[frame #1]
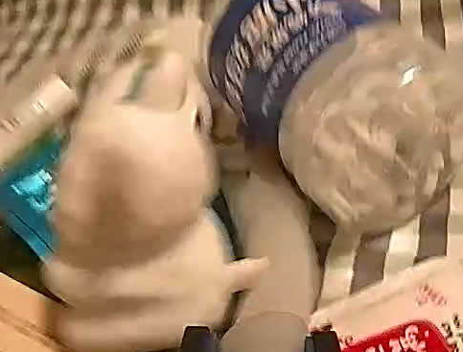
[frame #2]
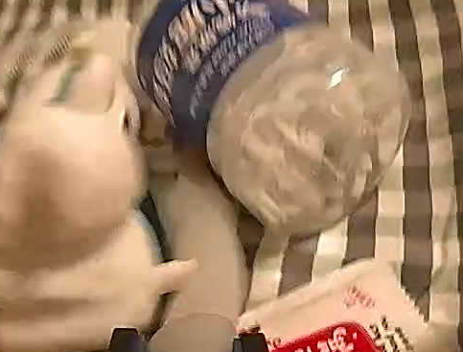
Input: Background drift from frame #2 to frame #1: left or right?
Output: right
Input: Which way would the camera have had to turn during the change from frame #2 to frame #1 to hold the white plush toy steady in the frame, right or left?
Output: right
